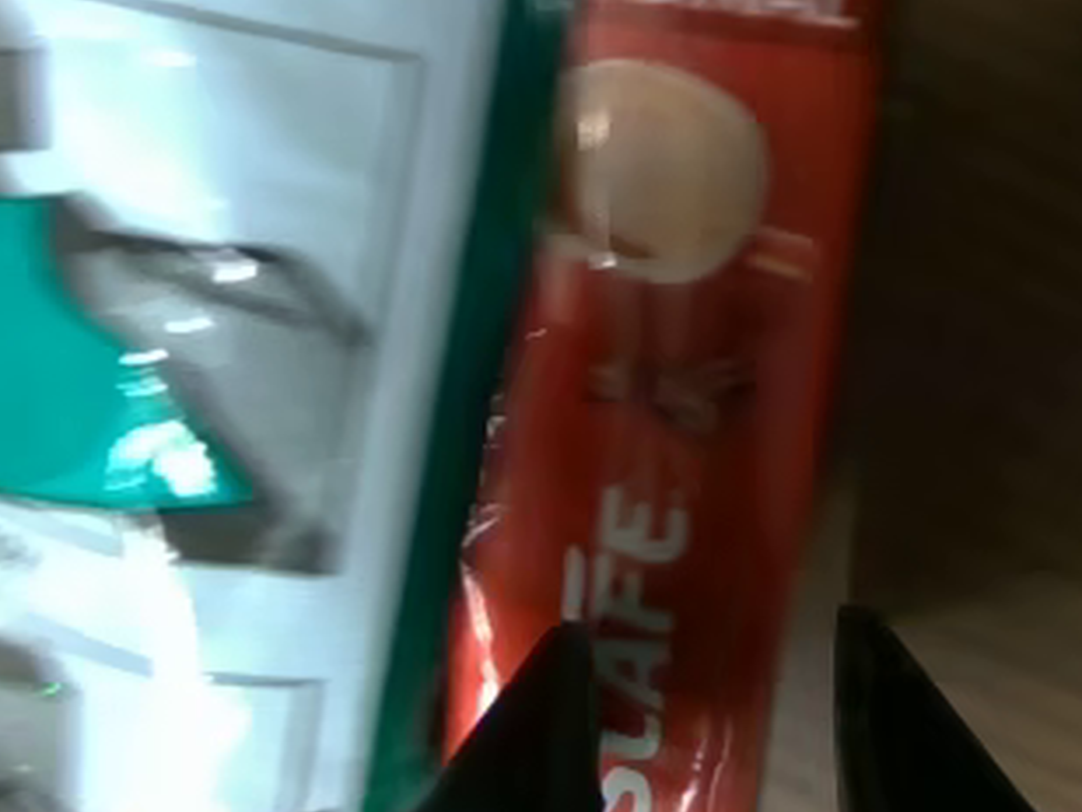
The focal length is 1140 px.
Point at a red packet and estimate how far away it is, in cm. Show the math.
Pixel: (642, 516)
Edge pixels: (542, 258), (838, 313)
Size in pixels = √((838 − 542)² + (313 − 258)²) = 301 px
Real size ≈ 2.2 cm
Distance = focal length × real size / size in pixels = 1140 × 2.2 / 301 = 8.3 cm
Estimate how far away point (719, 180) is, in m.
0.082
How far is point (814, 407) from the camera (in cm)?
8.8
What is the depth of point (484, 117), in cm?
8.0
